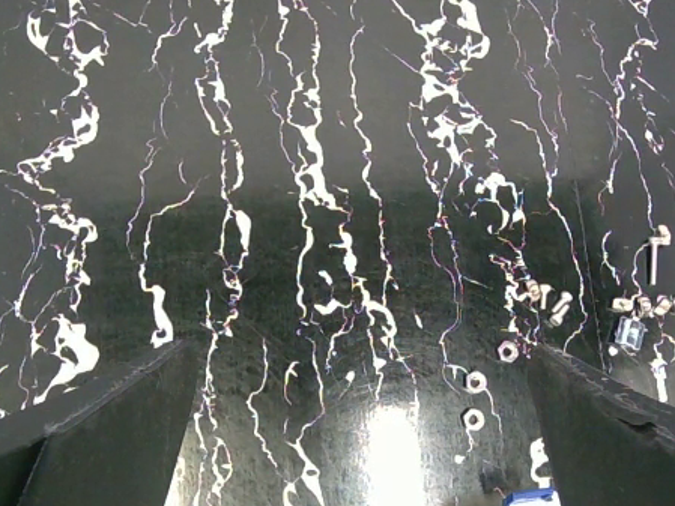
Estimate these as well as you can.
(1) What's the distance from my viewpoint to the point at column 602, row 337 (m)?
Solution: 0.404 metres
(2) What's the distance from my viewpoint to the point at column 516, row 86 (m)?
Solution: 0.444 metres
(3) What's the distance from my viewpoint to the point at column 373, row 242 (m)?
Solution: 0.404 metres
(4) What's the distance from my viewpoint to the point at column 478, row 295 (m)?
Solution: 0.403 metres
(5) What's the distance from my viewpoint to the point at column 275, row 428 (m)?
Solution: 0.370 metres
